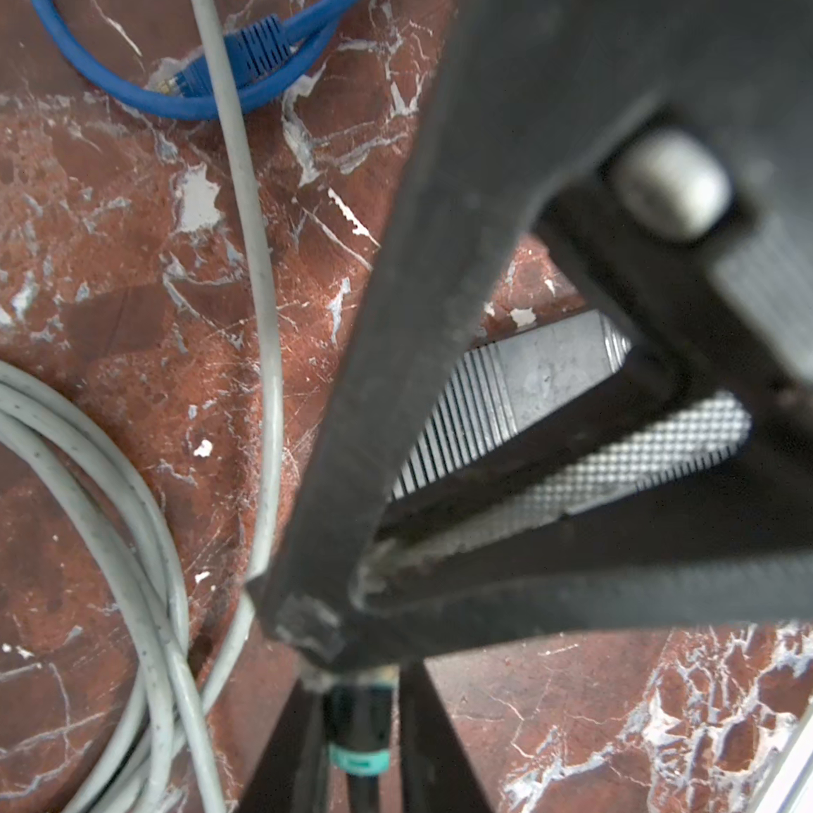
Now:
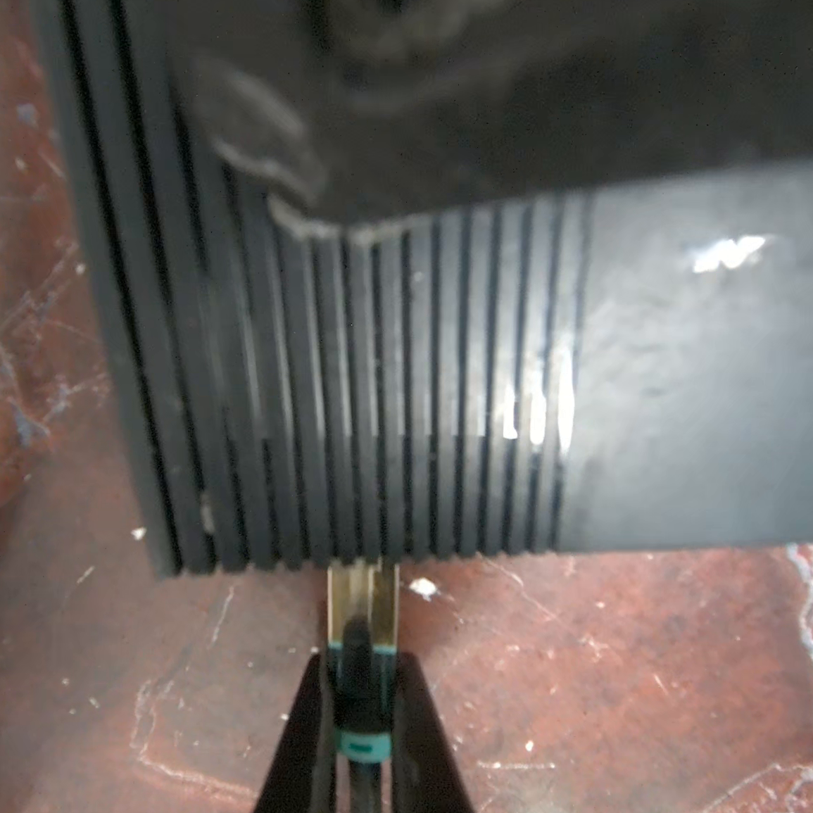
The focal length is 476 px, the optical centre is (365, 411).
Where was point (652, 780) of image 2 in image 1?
[628, 641]
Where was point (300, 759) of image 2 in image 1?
on the gripper
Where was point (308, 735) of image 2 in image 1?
on the gripper
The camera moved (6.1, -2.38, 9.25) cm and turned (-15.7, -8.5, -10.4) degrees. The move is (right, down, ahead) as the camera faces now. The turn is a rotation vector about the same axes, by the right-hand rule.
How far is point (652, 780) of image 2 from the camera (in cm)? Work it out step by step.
Match in image 1: (628, 641)
Lens distortion: small, but non-square pixels can throw off triangulation
Estimated depth ~ 11.2 cm
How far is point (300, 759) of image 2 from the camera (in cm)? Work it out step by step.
Match in image 1: it moves with the camera, so can't triangulate
Estimated depth ~ 6.8 cm
